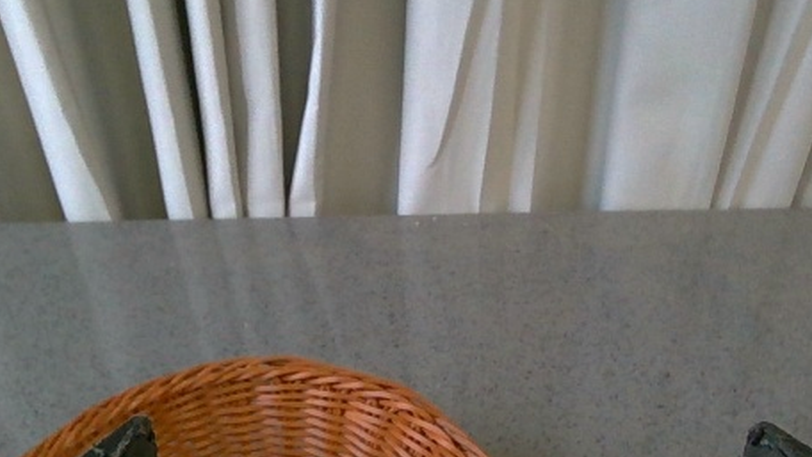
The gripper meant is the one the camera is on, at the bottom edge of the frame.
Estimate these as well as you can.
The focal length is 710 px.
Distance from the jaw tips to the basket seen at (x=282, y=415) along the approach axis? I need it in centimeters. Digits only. 21.4
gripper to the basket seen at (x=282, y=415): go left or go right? left
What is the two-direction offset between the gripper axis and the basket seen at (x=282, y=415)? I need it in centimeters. left by 6.7 and down by 17.9
